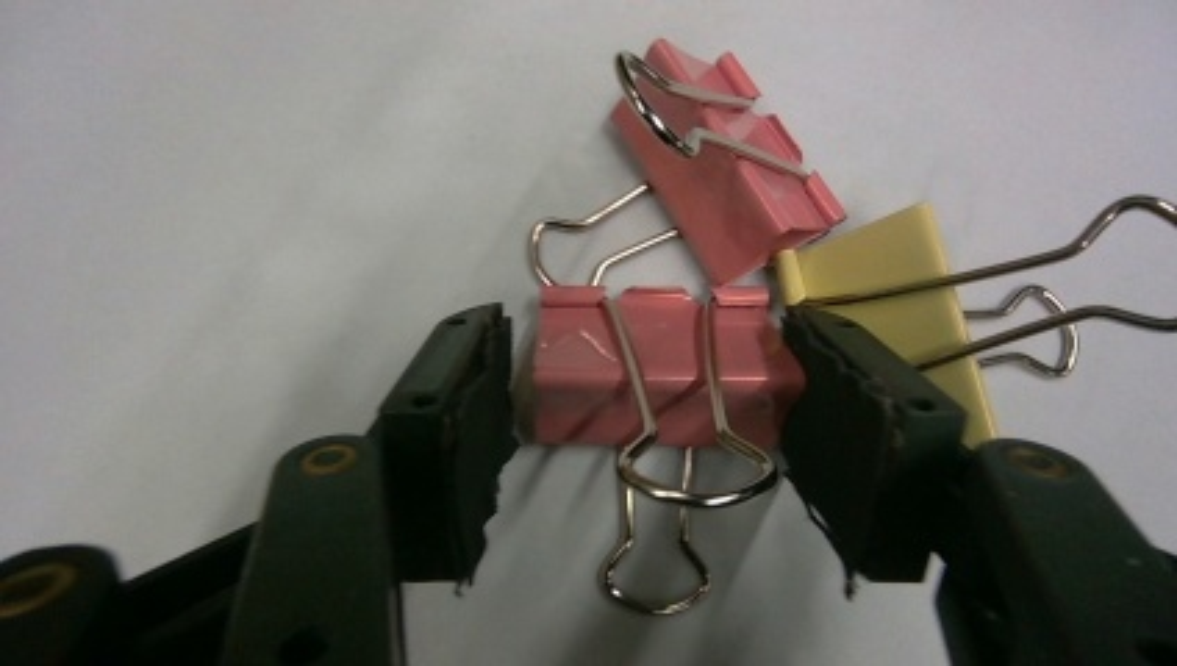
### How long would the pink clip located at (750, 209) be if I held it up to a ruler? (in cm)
4.2

